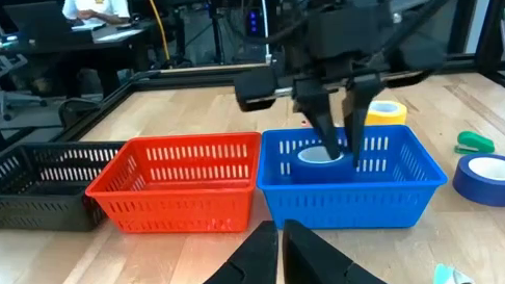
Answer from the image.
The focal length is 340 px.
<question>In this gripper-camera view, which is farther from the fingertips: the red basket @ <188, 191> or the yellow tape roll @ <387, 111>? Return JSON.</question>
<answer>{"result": "yellow tape roll"}</answer>
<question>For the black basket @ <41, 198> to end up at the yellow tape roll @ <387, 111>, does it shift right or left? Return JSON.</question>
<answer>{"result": "right"}</answer>
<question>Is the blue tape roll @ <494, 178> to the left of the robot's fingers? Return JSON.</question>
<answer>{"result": false}</answer>
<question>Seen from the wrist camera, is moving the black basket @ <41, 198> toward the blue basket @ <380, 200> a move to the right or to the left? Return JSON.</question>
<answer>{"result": "right"}</answer>
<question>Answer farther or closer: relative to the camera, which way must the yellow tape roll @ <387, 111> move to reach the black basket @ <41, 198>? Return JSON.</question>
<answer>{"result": "closer"}</answer>
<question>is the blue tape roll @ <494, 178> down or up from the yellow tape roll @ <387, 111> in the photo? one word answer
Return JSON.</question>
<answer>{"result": "down"}</answer>
